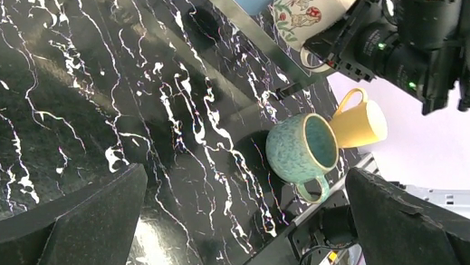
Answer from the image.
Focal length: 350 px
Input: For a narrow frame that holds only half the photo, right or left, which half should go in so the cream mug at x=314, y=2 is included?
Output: right
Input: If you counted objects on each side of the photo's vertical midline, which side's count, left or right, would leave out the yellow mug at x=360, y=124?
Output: left
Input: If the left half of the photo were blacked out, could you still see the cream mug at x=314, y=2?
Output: yes
